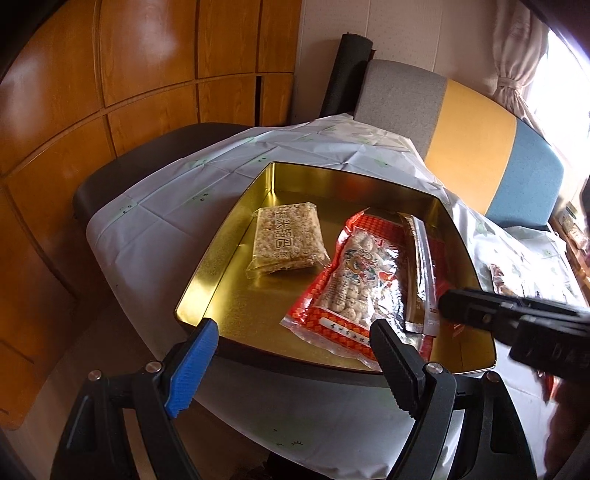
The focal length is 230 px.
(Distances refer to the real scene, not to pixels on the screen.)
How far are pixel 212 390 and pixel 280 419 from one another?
62mm

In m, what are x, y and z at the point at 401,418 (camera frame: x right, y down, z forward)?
(0.094, 0.139, 0.144)

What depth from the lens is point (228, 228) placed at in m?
0.229

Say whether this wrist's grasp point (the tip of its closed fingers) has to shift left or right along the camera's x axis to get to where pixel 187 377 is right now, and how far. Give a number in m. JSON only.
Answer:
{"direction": "left", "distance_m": 0.040}

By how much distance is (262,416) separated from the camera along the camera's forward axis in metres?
0.150

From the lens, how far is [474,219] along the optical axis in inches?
13.74

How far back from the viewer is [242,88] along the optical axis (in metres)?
0.833

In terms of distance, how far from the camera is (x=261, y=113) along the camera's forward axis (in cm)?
104.2

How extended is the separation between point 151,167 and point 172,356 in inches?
20.24

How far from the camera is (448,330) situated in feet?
0.649

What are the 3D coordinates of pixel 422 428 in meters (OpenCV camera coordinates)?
(0.036, 0.048, 0.042)

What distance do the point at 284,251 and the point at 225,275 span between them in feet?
0.227

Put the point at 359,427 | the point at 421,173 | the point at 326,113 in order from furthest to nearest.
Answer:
the point at 326,113 > the point at 421,173 > the point at 359,427

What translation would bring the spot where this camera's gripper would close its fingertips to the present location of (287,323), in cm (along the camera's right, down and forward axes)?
(-0.5, 2.1, 5.7)

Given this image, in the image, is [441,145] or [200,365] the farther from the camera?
[441,145]

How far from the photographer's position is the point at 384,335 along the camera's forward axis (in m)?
0.094

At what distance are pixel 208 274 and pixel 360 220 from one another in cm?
20.4

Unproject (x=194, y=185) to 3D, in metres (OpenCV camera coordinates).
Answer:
(-0.175, -0.129, 0.361)

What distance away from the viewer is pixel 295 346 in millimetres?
186

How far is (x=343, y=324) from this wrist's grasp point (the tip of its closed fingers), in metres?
0.077

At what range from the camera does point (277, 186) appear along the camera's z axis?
0.349 m

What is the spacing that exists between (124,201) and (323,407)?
0.439 metres

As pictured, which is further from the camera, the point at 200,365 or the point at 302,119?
the point at 302,119

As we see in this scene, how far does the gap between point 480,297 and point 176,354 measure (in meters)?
0.161

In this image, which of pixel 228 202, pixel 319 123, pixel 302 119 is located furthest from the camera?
pixel 302 119

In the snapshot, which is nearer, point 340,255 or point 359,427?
point 359,427

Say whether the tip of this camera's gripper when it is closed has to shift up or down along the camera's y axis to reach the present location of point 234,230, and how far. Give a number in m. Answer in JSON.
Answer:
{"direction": "up", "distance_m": 0.066}
